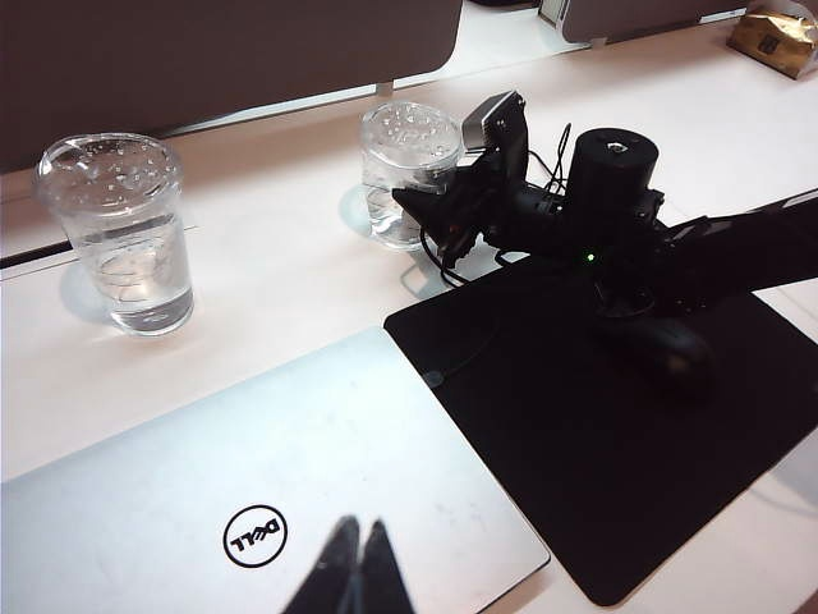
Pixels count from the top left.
From the wrist camera view, is the cup at x=111, y=184 on the gripper's left side? (Y/N) -> Y
sideways move needed to align with the laptop lid at x=141, y=523? Answer in meters. -> left 0.17 m
Tell me the along-axis distance from the gripper's tips to the laptop lid at x=141, y=523. Answer in meters. -> 0.20 m
tcp to the cup at x=111, y=184 along the approach axis, how far
Answer in meters. -> 0.32 m
